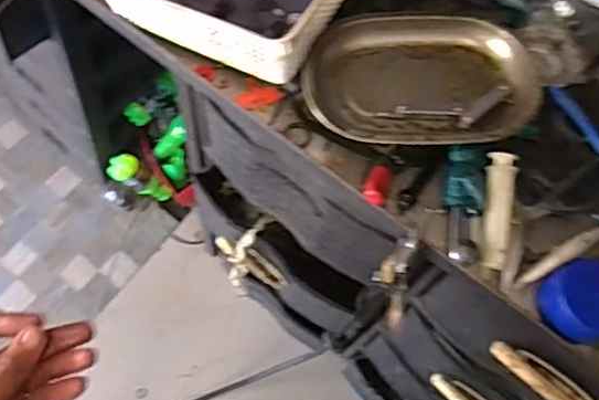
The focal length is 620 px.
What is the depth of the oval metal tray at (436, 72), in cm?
62.2
